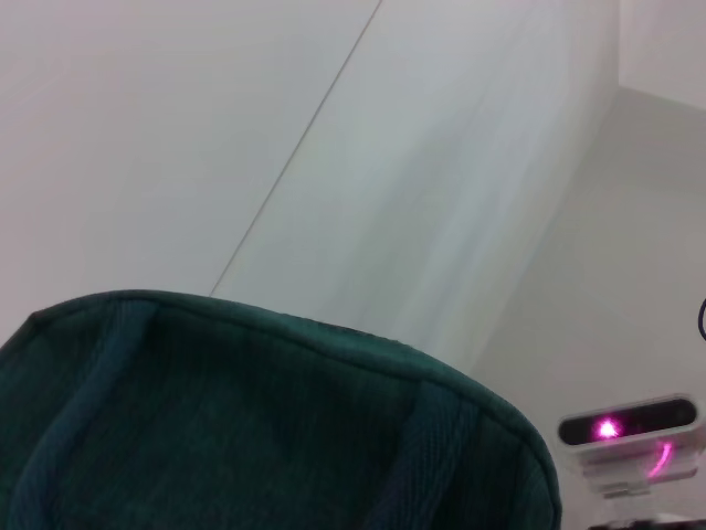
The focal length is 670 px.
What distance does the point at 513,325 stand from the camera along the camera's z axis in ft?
5.584

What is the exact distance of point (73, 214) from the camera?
50.0 centimetres

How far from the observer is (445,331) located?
136.5 cm

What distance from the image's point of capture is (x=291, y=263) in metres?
0.775

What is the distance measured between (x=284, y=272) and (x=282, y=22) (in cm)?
27.8

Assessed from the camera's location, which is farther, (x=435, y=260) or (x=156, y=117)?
(x=435, y=260)

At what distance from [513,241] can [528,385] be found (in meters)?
0.377

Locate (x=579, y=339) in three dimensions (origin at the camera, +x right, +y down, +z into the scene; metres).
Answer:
(0.550, 0.182, 1.650)

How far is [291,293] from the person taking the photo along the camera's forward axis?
0.801 m

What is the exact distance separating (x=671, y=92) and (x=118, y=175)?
1573 mm

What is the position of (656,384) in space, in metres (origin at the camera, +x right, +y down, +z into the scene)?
(0.701, 0.277, 1.575)

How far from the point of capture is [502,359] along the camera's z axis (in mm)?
1682

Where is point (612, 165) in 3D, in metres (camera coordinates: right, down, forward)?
(0.669, -0.258, 1.757)

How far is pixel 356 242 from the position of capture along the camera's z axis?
2.914 feet

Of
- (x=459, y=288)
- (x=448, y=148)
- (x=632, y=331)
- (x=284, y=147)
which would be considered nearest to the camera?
(x=284, y=147)

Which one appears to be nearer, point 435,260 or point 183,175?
point 183,175

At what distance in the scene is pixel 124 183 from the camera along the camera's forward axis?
52.9cm

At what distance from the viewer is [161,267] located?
1.968 feet

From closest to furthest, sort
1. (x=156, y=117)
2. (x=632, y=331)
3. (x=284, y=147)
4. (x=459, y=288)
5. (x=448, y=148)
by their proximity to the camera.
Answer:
(x=156, y=117) → (x=284, y=147) → (x=448, y=148) → (x=459, y=288) → (x=632, y=331)

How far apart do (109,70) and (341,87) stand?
29.6 centimetres

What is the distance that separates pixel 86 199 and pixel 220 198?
0.145 m

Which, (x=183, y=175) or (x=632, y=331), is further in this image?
(x=632, y=331)

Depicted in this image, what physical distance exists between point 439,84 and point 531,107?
413mm
